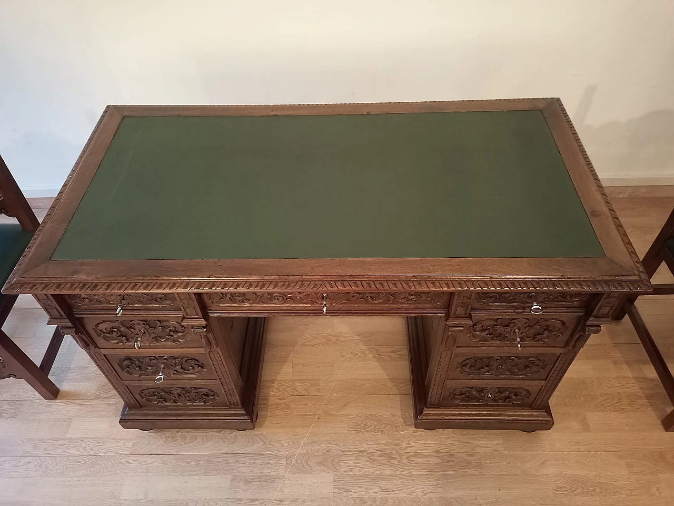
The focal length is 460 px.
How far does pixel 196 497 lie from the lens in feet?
4.53

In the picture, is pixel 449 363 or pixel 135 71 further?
pixel 135 71

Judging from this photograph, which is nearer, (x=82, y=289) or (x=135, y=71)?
(x=82, y=289)

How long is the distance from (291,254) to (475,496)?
953mm

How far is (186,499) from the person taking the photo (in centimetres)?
138

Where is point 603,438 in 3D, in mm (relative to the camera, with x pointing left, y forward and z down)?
(-846, 1453, 588)

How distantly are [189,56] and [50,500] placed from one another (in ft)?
4.95

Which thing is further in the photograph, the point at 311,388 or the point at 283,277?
the point at 311,388

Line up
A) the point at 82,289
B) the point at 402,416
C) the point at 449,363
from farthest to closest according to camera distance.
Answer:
1. the point at 402,416
2. the point at 449,363
3. the point at 82,289

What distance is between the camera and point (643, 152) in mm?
1946

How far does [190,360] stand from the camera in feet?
4.15

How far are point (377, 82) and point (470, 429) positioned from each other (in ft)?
4.13

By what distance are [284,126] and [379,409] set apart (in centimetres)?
96

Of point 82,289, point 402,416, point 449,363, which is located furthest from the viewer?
point 402,416

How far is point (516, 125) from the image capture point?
128 cm

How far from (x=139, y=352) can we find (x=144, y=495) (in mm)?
499

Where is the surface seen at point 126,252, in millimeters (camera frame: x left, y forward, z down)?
(469, 1021, -1)

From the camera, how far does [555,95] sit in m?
1.75

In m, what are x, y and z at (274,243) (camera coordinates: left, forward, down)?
(0.14, 1.03, -0.02)

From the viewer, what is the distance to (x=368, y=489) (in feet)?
4.53

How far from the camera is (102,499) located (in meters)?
1.38

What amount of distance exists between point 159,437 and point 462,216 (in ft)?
3.93

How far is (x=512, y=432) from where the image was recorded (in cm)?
148
